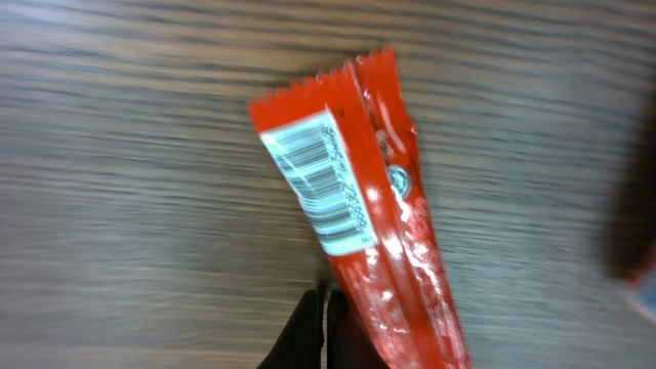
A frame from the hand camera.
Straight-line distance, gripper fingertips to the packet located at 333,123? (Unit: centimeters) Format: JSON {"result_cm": 5}
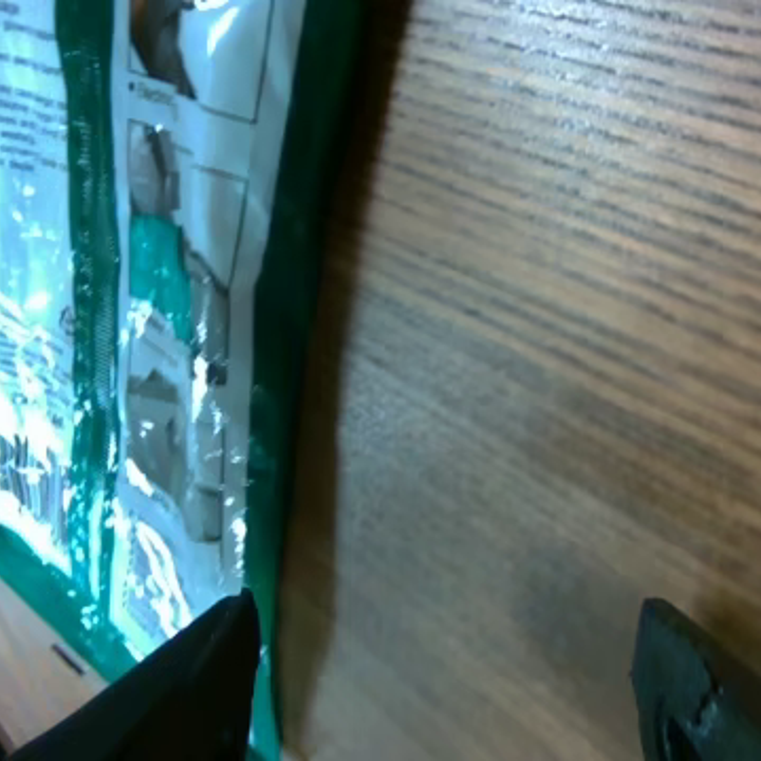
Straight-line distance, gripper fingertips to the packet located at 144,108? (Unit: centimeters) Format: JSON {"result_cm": 11}
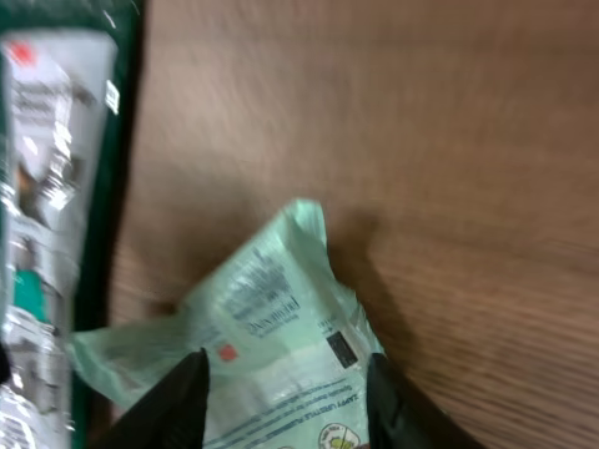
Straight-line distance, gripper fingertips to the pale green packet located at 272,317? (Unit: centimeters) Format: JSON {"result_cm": 3}
